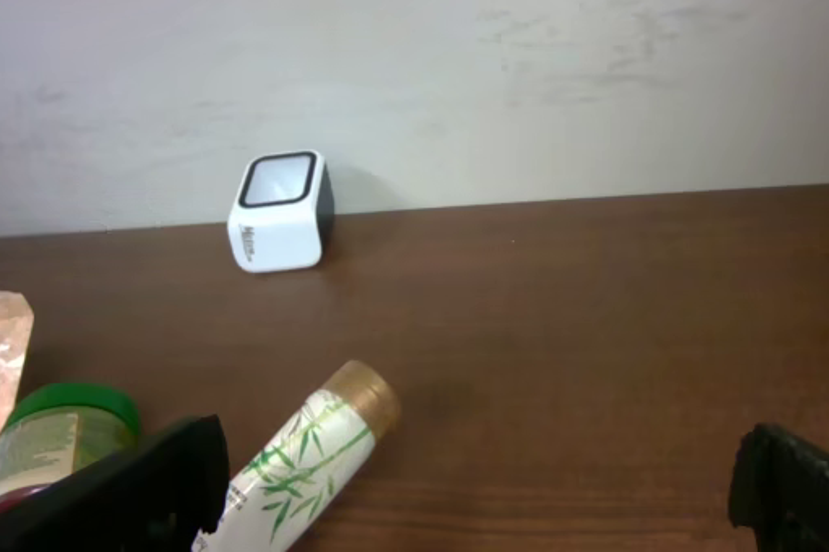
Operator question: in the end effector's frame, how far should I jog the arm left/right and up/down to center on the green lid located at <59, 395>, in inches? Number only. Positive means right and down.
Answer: [-9.1, 4.7]
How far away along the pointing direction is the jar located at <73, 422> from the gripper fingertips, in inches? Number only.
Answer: 5.6
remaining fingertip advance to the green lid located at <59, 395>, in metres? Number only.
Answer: 0.161
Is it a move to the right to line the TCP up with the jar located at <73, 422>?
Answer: No.
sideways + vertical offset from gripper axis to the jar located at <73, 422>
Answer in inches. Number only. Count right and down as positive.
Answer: [-8.3, 4.8]
